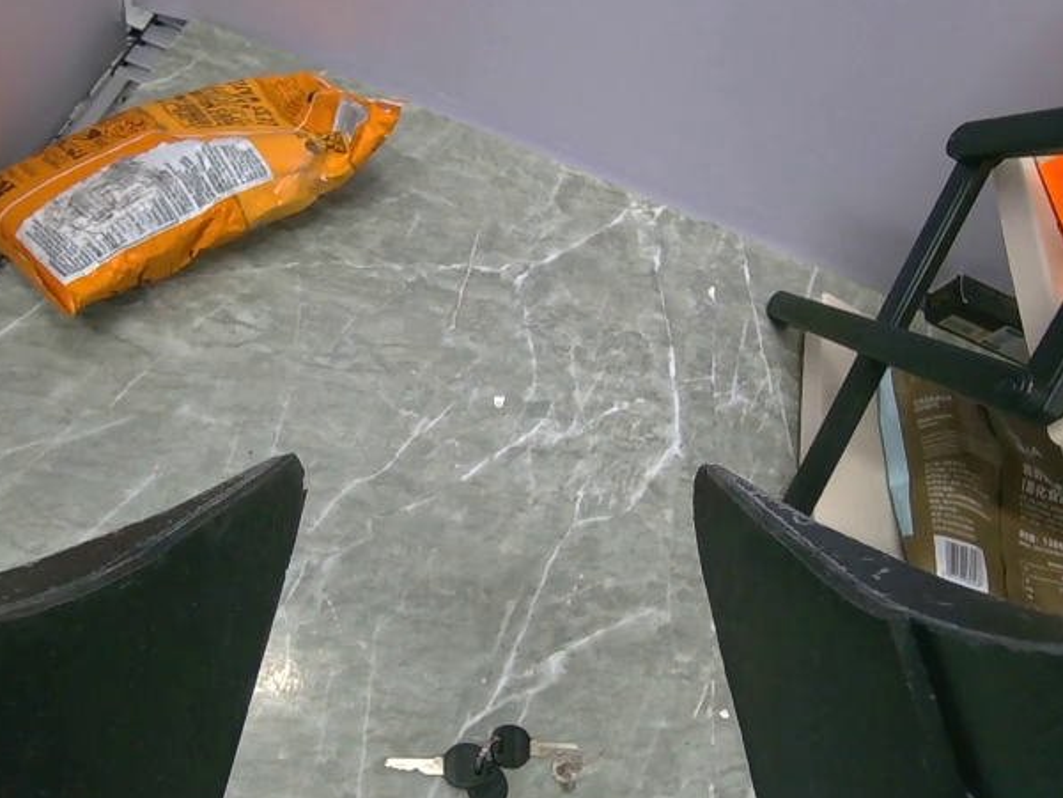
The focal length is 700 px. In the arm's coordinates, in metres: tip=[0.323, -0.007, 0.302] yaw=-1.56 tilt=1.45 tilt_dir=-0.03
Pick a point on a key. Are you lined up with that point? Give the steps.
Key: at (486, 768)
Going straight down, the gripper lands at: (327, 688)
Gap right in the image ~ 0.091 m
Gap up in the image ~ -0.035 m
Image right, in the arm's axes = (cos(yaw), sin(yaw)) = (cos(-1.56), sin(-1.56)) = (0.011, -1.000)
Image up, in the arm's axes = (-sin(yaw), cos(yaw)) = (1.000, 0.011)
Move = gap right * image right + gap up * image up = 0.091 * (0.011, -1.000) + (-0.035) * (1.000, 0.011) = (-0.034, -0.091) m
Target = tip + move = (0.323, -0.007) + (-0.034, -0.091) = (0.289, -0.098) m
Distance to move = sqrt((-0.034)**2 + (-0.091)**2) = 0.097 m
Lined up (within 0.02 m)? 0.097 >= 0.02, so no
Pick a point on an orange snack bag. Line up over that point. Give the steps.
Orange snack bag: at (174, 178)
Going straight down, the gripper lands at: (327, 688)
Gap right in the image ~ -0.148 m
Gap up in the image ~ 0.273 m
Image right, in the arm's axes = (cos(yaw), sin(yaw)) = (cos(-1.56), sin(-1.56)) = (0.011, -1.000)
Image up, in the arm's axes = (-sin(yaw), cos(yaw)) = (1.000, 0.011)
Move = gap right * image right + gap up * image up = -0.148 * (0.011, -1.000) + 0.273 * (1.000, 0.011) = (0.271, 0.151) m
Target = tip + move = (0.323, -0.007) + (0.271, 0.151) = (0.594, 0.144) m
Distance to move = sqrt(0.271**2 + 0.151**2) = 0.310 m
Lined up before the move (within 0.02 m)? 0.310 >= 0.02, so no
